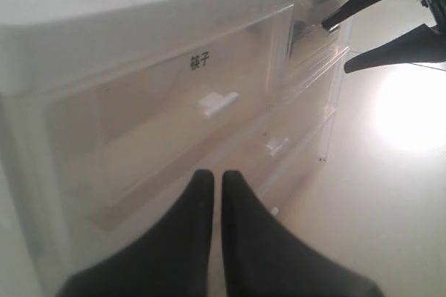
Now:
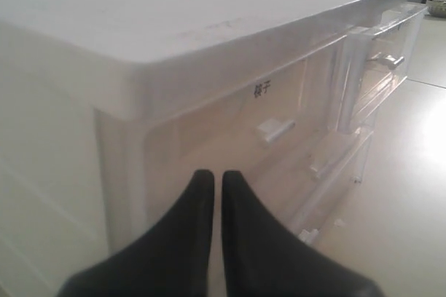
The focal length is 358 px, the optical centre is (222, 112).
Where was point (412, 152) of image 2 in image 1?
[363, 122]
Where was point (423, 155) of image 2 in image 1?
[373, 125]
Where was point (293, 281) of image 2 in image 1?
on the gripper
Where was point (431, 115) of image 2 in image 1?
[381, 87]
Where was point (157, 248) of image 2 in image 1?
on the gripper
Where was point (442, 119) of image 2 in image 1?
[391, 90]
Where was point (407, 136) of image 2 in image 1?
[359, 108]
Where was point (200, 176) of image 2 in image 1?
on the gripper
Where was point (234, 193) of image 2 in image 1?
on the gripper
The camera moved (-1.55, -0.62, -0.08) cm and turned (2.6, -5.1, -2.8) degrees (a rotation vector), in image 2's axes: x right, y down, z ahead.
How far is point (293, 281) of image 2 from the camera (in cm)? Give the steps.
Match in image 1: it moves with the camera, so can't triangulate
Depth by eye ≈ 5.2 cm
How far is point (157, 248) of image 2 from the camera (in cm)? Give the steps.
Match in image 1: it moves with the camera, so can't triangulate
Depth by eye ≈ 6.9 cm
